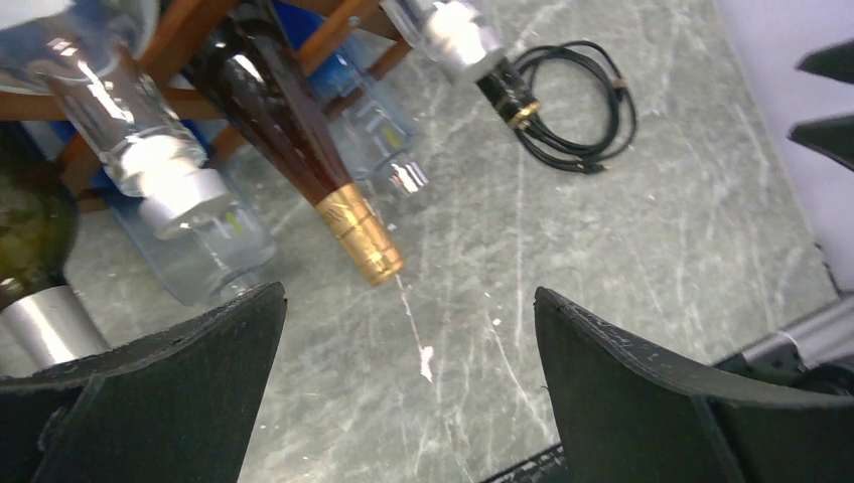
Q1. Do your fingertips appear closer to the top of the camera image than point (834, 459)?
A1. Yes.

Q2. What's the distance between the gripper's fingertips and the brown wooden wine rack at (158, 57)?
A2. About 17.5 cm.

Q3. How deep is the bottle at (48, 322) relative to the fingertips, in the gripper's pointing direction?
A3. About 1.7 cm.

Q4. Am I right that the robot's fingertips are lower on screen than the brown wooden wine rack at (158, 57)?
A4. Yes.

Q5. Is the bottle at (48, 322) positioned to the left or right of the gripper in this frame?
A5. Left.

